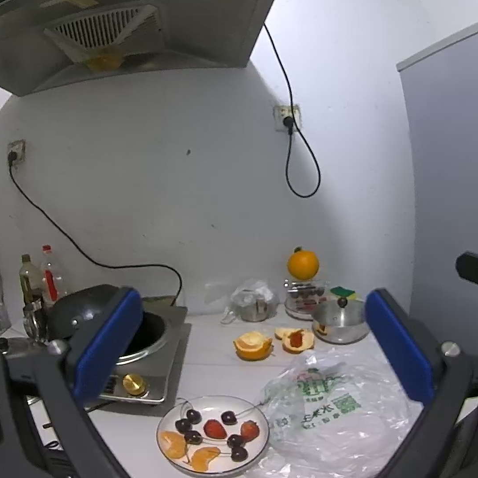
- Trimming the picture from its right side, which would disappear sooner: the induction cooker or the whole orange at <303, 265>?
- the whole orange
- In standard image coordinates, is the x value of the induction cooker greater than half the image width?
- no
- With y measured upward from the image's bottom edge, which of the induction cooker or the whole orange at <303, 265> comes first when sorting by y ascending?
- the induction cooker
